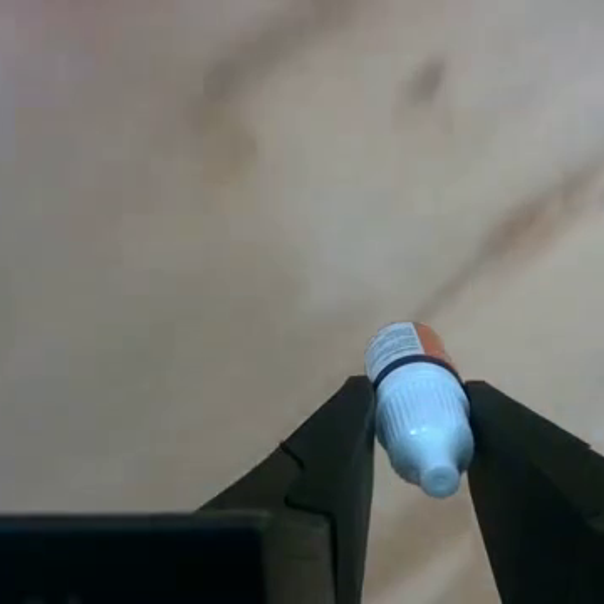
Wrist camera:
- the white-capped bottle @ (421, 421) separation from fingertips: 2.1 cm.
